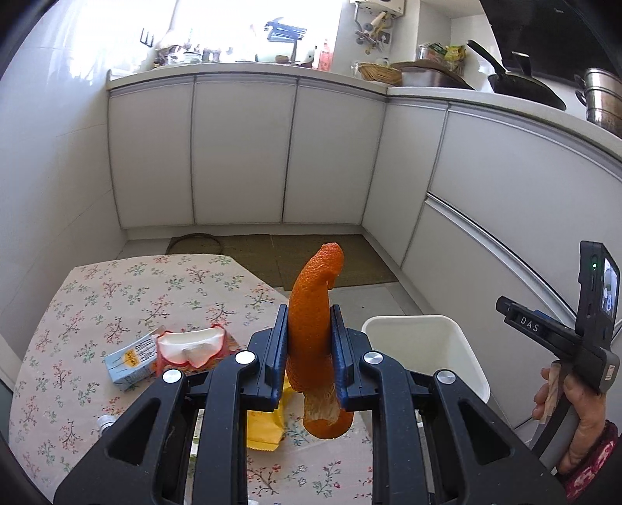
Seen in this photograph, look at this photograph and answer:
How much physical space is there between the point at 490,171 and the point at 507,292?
1.011 feet

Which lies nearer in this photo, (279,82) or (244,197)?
(279,82)

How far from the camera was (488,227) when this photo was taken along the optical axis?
1.616 ft

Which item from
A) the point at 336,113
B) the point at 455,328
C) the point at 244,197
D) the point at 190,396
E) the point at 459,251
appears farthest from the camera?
the point at 244,197

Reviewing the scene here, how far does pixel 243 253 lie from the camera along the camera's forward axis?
992 millimetres

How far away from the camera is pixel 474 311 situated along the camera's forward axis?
21.09 inches

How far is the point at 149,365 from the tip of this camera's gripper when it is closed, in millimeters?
271

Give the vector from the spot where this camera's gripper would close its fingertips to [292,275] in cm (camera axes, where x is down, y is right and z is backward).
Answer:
(4.9, -7.1, -78.5)

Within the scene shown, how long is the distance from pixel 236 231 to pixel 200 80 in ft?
2.273

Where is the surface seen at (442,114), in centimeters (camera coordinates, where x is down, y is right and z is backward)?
(-44.7, 42.3, -58.8)

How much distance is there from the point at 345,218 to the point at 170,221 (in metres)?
0.830

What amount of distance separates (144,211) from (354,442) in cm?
110.9

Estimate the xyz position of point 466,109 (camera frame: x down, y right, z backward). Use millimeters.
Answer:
(-420, 453, -491)

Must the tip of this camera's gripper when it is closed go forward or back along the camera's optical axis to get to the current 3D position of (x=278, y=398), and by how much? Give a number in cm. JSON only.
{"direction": "back", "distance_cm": 6.3}

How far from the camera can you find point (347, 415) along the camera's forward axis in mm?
93

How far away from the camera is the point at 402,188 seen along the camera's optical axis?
854mm

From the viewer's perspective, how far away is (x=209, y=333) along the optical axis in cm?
25.1

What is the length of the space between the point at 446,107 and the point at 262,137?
2.231ft

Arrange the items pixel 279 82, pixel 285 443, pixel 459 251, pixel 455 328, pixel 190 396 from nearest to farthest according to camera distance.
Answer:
pixel 190 396
pixel 285 443
pixel 455 328
pixel 459 251
pixel 279 82

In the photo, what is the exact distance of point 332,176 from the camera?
1.015 metres

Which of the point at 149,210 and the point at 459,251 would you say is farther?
the point at 149,210

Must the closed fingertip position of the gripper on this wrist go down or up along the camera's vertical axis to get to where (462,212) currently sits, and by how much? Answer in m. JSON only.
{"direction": "up", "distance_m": 0.153}

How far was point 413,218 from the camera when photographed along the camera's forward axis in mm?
801

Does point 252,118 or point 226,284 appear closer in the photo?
point 226,284

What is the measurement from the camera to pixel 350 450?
0.219 m

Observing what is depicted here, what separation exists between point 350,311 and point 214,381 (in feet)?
2.521

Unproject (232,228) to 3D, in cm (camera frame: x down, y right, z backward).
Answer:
(-11.4, -35.9, -106.2)
